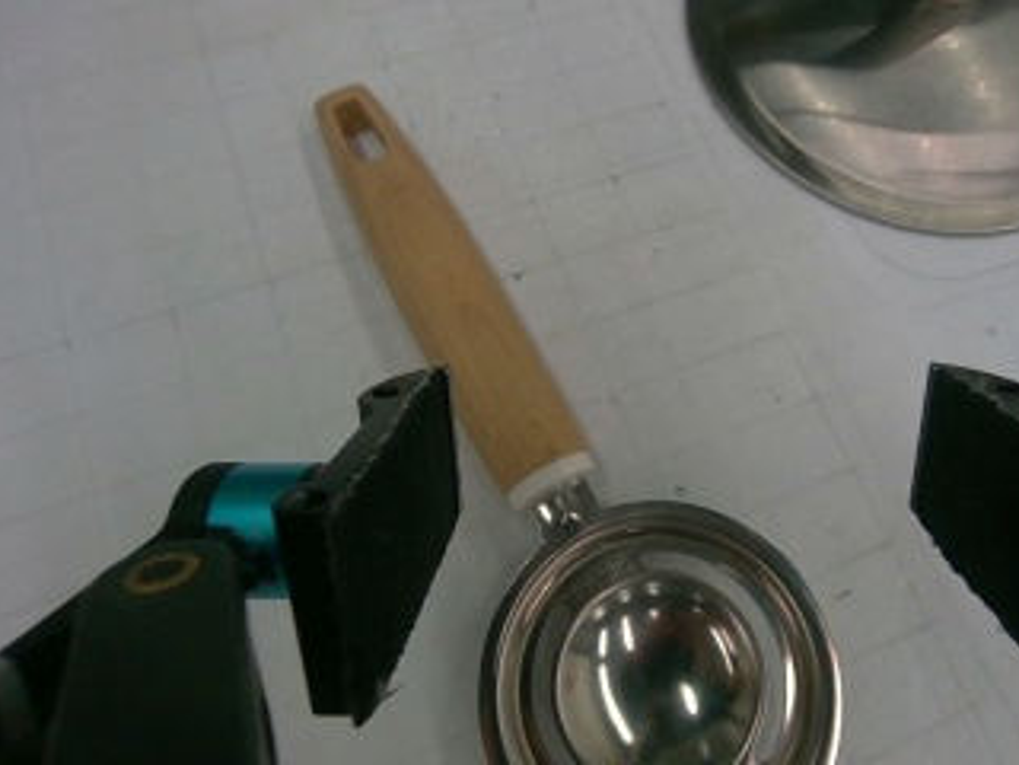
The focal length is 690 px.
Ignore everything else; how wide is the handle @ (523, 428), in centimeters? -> My estimate is 2.2 centimeters.
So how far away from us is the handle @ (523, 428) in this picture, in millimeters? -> 148 millimeters.
